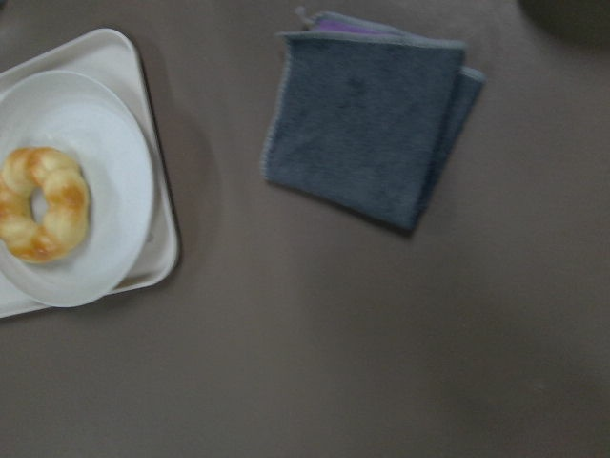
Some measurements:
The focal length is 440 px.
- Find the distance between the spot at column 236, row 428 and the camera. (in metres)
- About 0.360m
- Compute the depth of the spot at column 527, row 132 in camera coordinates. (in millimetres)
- About 285mm
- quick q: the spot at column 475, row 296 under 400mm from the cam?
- Yes
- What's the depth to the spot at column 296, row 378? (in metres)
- About 0.342m
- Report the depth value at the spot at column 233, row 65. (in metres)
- About 0.345m
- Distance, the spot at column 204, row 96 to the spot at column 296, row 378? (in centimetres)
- About 23.4cm
